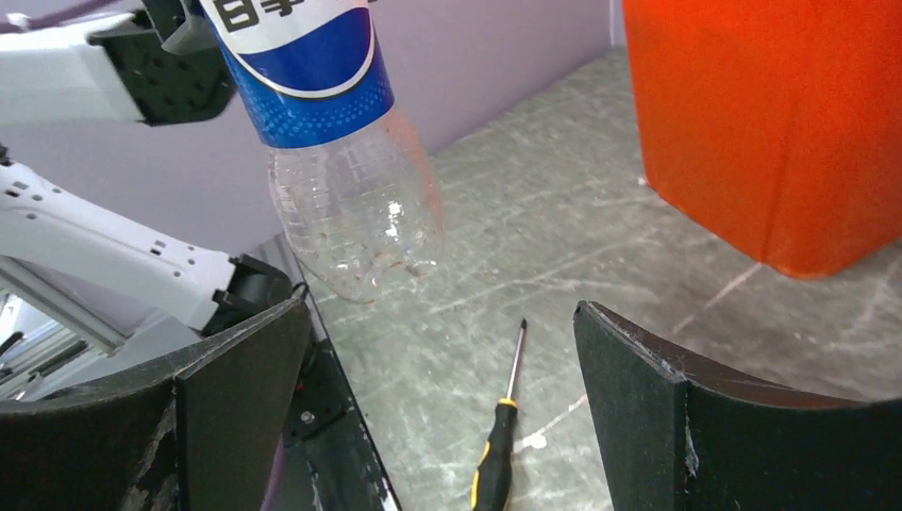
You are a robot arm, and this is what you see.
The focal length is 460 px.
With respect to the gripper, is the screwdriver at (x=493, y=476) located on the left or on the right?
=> Right.
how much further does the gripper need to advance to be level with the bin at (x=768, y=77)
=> Approx. 0.225 m.
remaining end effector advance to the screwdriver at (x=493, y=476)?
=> Approx. 0.018 m.
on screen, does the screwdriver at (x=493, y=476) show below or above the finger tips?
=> Below.
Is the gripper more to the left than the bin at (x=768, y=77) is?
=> Yes.
